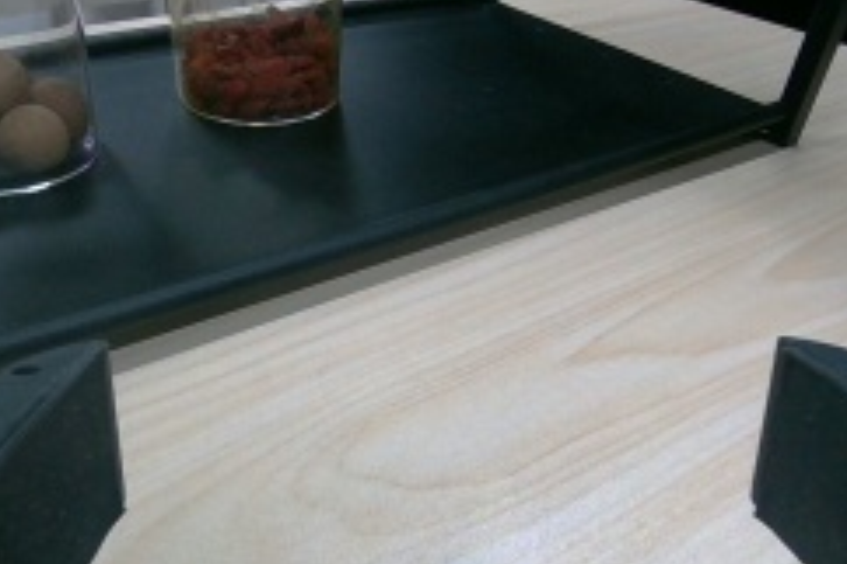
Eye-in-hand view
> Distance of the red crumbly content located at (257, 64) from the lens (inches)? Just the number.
10.8
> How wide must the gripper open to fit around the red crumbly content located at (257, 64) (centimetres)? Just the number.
3.5
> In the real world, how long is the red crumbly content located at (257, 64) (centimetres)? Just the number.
5.8
